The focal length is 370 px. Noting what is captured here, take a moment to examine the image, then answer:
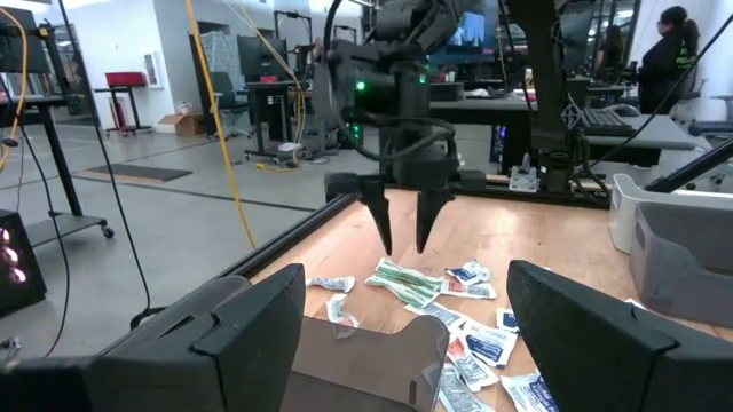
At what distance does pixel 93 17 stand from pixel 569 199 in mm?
6204

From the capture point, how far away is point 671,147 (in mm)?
874

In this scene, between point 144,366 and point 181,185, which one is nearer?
point 144,366

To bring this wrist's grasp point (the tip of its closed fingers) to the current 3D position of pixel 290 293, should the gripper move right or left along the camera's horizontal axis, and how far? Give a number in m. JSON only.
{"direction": "left", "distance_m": 0.030}

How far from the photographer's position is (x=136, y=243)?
2447mm

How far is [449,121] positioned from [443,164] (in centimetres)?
83.2

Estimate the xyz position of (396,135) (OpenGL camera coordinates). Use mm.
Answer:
(28, 76, -382)

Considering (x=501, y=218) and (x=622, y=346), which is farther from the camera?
(x=501, y=218)

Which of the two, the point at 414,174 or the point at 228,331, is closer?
the point at 228,331

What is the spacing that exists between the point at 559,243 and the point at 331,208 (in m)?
0.36

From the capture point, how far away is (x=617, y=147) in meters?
0.89

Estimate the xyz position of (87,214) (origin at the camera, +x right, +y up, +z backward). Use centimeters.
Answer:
(-226.0, -3.8, -293.9)

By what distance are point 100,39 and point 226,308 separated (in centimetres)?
636.4

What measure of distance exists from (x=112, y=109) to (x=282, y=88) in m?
2.62

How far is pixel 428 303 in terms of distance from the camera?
39.8 centimetres

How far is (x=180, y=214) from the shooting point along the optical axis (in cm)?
292.1

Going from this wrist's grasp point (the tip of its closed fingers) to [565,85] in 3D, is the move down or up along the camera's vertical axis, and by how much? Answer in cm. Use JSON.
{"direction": "up", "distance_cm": 22.4}

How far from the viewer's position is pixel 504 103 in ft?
3.59

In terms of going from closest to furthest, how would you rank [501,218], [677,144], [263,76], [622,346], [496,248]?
1. [622,346]
2. [496,248]
3. [501,218]
4. [677,144]
5. [263,76]

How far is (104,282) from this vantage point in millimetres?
2034

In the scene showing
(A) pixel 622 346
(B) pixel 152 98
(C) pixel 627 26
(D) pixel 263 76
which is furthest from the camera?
(B) pixel 152 98

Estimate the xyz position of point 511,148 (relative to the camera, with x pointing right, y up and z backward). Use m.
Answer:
(0.420, 0.183, -1.097)

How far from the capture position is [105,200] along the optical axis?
10.590ft

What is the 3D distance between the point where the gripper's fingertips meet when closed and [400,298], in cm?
31.2

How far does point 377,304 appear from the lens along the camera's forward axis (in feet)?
1.31

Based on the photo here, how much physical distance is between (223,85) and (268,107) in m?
0.56

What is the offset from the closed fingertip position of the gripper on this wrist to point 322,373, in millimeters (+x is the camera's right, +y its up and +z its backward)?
(-50, -118, -199)
